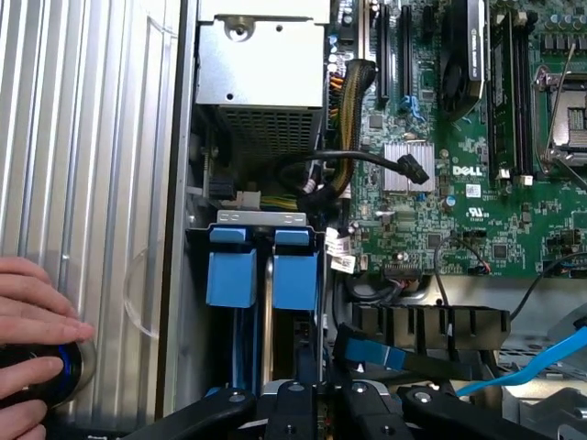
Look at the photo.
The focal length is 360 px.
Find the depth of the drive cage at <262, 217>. around 182 millimetres
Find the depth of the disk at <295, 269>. around 179 millimetres
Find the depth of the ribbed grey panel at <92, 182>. around 349 millimetres
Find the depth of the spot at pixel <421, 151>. around 318 millimetres
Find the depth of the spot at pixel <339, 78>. around 298 millimetres
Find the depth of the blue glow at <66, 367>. around 300 millimetres
